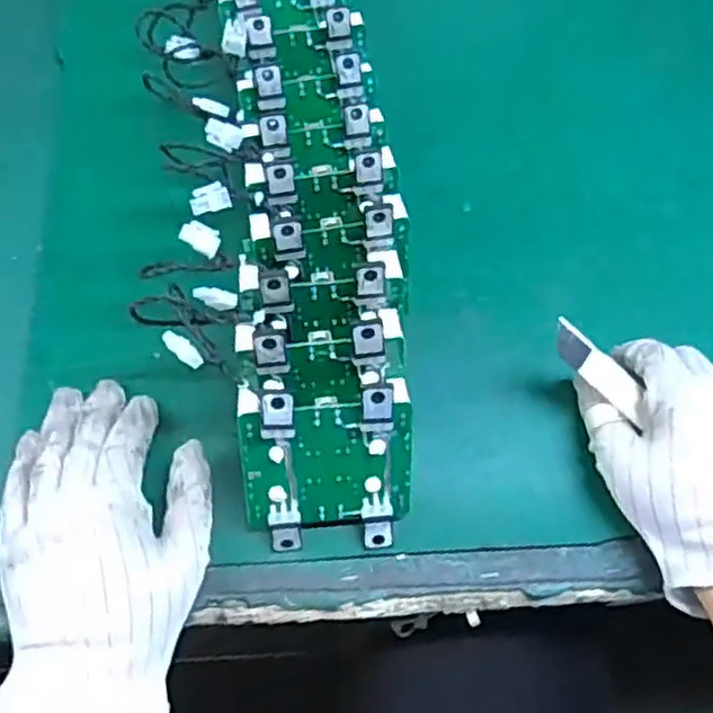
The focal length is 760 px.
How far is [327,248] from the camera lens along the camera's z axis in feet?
1.337

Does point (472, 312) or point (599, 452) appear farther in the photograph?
point (472, 312)

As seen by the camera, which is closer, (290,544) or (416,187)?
(290,544)

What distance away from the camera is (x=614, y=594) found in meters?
0.417

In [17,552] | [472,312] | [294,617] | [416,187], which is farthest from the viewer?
[416,187]

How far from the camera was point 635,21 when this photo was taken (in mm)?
620

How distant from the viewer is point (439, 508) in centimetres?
42.3

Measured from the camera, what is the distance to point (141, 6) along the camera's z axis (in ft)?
1.850

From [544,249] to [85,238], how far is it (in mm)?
299

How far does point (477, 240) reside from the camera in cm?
50.1

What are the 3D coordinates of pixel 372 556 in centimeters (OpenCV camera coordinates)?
(0.8, 10.6, 41.3)

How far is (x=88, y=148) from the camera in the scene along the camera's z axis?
1.689 ft

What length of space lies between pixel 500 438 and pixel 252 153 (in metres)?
0.215

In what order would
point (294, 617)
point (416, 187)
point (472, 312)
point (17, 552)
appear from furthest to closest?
point (416, 187) → point (472, 312) → point (294, 617) → point (17, 552)

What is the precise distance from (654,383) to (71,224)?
0.367m

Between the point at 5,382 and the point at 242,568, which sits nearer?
the point at 242,568

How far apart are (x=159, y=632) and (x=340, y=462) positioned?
116 mm

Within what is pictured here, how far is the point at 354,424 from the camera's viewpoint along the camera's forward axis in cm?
37.8

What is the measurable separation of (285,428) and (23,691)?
166 millimetres

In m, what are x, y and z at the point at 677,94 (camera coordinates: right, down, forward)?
(0.245, -0.200, 0.572)

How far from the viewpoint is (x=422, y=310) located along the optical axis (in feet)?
1.550

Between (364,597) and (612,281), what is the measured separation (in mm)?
249

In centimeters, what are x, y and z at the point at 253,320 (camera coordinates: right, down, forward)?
(-5.2, -1.9, 38.9)
